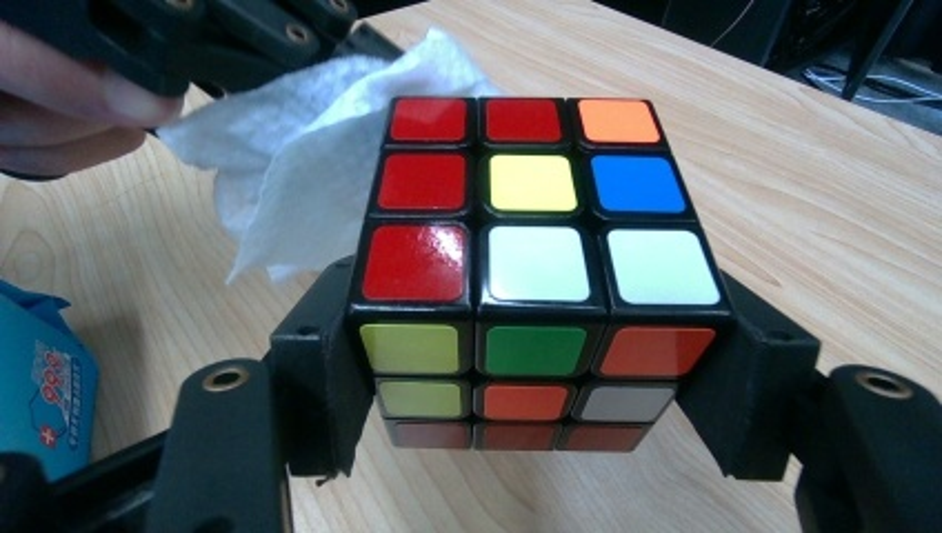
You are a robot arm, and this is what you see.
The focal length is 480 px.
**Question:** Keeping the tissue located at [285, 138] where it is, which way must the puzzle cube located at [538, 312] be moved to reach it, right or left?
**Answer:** left

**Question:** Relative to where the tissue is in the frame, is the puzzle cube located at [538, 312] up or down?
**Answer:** down

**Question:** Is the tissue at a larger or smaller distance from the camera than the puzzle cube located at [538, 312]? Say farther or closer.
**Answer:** farther

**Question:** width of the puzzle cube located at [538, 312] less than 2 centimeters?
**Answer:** nope

